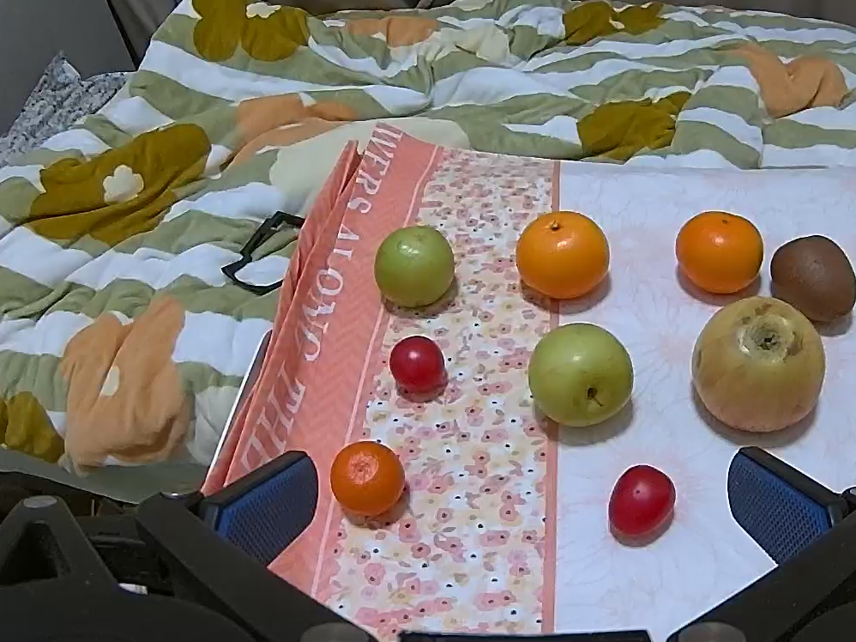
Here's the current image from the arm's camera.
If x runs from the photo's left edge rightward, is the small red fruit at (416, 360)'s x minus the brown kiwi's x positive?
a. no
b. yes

a

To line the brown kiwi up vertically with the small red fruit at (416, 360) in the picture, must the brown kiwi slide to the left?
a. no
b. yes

b

